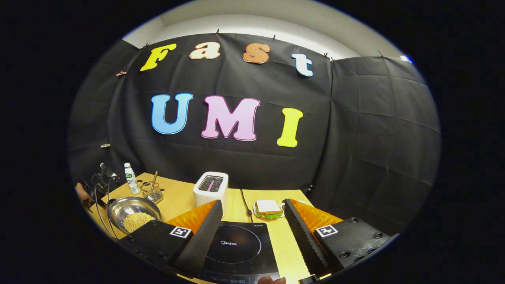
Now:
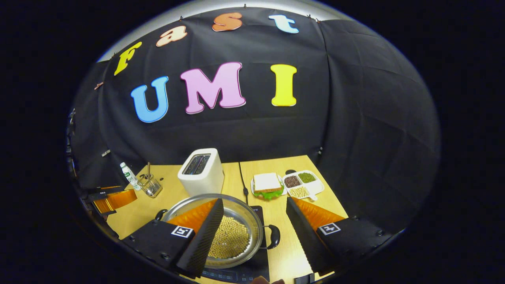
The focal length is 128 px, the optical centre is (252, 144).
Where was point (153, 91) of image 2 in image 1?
[175, 104]
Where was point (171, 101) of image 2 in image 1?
[189, 120]
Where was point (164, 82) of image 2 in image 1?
[188, 99]
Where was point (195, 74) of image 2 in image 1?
[218, 101]
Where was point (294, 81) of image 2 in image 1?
[299, 125]
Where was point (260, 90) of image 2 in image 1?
[270, 129]
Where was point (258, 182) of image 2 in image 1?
[260, 206]
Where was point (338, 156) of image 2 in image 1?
[327, 191]
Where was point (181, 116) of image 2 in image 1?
[195, 136]
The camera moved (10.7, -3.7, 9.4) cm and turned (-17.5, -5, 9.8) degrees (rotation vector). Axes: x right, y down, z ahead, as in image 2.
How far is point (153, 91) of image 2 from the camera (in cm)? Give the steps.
Same point in image 1: (175, 104)
Lens distortion: too large to triangulate
Depth: about 56.6 cm
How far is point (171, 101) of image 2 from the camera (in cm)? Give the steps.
Same point in image 1: (189, 120)
Lens distortion: too large to triangulate
Depth: about 64.5 cm
